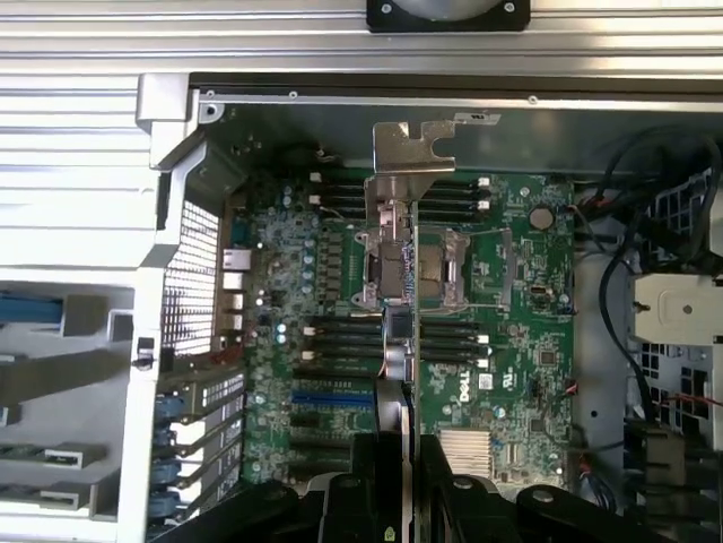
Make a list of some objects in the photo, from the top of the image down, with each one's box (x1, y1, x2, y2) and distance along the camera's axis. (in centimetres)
1. green motherboard: [232, 169, 574, 498], 38.8 cm
2. black cable: [580, 174, 689, 223], 37.1 cm
3. black cable: [599, 212, 656, 423], 35.2 cm
4. black cable: [541, 393, 625, 455], 36.7 cm
5. silver heatsink: [439, 429, 493, 479], 37.3 cm
6. black cable: [582, 472, 618, 512], 35.7 cm

